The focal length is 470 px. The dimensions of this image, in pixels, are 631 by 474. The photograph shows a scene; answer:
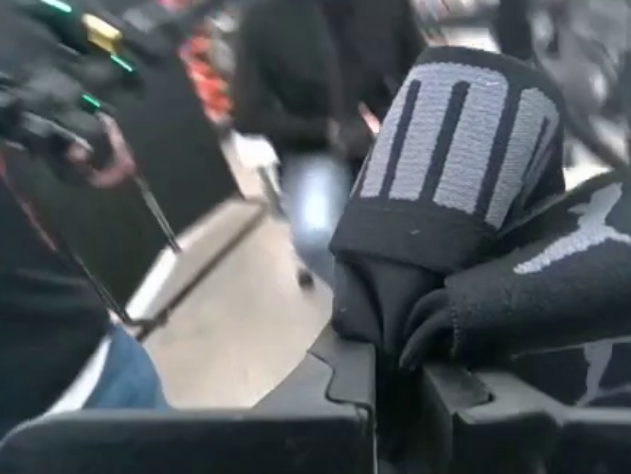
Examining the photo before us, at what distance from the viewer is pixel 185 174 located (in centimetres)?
262.3

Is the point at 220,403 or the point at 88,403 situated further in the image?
the point at 220,403

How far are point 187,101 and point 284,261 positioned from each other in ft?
3.440

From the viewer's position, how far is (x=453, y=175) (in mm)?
96

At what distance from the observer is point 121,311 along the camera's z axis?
2244 millimetres

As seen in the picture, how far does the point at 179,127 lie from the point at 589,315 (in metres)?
2.670

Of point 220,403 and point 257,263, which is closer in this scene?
point 220,403

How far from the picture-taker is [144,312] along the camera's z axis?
2244 millimetres

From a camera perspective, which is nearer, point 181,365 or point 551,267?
point 551,267

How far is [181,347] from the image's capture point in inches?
78.64

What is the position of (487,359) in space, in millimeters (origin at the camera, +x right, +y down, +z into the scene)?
(29, 21, 79)

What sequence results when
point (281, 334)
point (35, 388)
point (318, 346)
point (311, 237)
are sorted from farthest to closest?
point (281, 334) → point (311, 237) → point (35, 388) → point (318, 346)

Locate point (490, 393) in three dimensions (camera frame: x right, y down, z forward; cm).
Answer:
(2.3, 2.1, 6.2)

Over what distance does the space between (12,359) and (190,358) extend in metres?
1.269

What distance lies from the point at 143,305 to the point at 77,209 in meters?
0.534

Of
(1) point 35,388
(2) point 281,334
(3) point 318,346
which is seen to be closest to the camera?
(3) point 318,346

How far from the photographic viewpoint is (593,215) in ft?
0.287

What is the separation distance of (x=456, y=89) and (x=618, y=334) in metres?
0.057

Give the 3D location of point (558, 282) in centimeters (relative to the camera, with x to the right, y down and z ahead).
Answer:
(4.2, 0.8, 7.9)

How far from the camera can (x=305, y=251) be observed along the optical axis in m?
1.372

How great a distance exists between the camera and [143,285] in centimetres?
238.7

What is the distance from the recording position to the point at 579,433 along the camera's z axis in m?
0.034

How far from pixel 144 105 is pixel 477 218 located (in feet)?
8.301
